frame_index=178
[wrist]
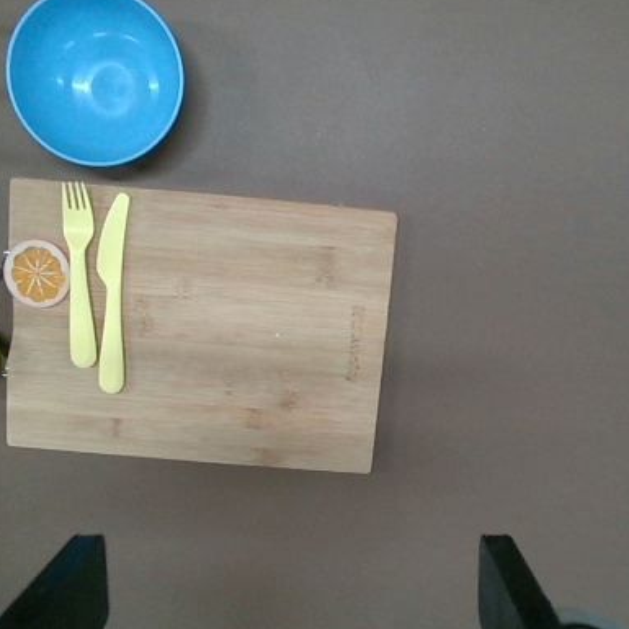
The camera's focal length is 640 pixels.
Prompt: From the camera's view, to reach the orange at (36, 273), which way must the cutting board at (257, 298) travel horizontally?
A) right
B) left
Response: B

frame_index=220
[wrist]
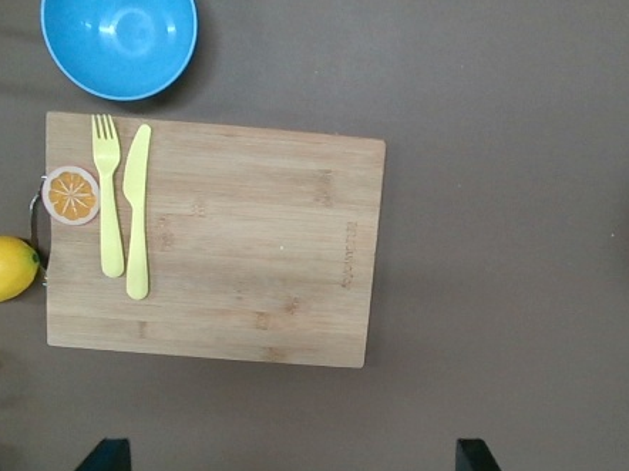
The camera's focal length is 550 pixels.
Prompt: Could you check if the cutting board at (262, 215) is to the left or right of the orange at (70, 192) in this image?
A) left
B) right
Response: B

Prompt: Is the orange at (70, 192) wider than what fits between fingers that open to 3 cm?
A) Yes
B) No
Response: A

